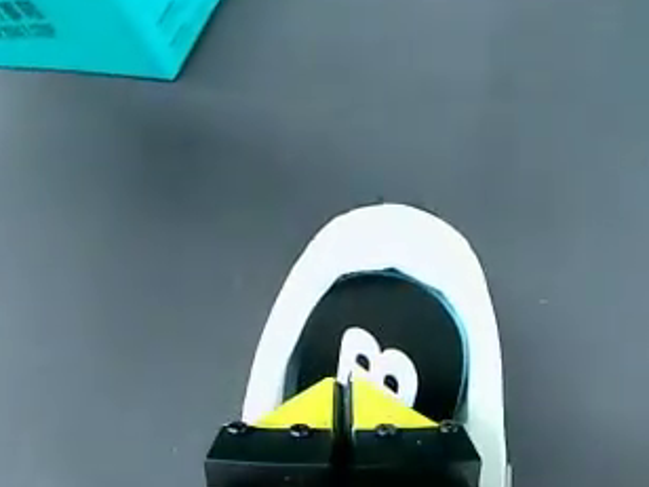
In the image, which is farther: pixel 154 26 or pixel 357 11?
pixel 357 11

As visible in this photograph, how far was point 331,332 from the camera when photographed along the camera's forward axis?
14.0 centimetres

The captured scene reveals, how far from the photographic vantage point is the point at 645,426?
190 mm

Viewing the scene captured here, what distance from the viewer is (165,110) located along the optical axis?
0.893 feet

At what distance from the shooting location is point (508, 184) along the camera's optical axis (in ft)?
0.77

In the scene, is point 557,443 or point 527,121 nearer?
point 557,443

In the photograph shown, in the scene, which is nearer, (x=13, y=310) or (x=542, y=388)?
(x=542, y=388)

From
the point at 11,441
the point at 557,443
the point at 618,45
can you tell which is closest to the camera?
the point at 557,443

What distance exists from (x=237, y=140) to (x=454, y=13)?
0.17 m

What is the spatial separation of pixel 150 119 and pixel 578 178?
274 mm

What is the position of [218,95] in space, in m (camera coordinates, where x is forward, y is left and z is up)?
(0.270, 0.070, 0.095)

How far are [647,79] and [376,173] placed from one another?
21.8 cm

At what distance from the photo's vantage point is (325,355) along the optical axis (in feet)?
0.46

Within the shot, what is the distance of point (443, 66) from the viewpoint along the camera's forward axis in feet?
0.85

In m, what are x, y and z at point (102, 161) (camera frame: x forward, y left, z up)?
(0.268, 0.150, 0.053)

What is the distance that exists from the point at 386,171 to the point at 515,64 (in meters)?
0.12

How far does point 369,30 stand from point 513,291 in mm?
190

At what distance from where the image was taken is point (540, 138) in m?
0.24

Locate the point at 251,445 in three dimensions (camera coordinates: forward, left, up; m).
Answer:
(0.081, 0.015, -0.040)

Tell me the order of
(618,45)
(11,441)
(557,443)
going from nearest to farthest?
1. (557,443)
2. (11,441)
3. (618,45)

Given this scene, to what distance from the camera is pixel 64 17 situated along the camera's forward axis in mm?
221

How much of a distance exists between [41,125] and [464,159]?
12.14 inches

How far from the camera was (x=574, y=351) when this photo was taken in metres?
0.21
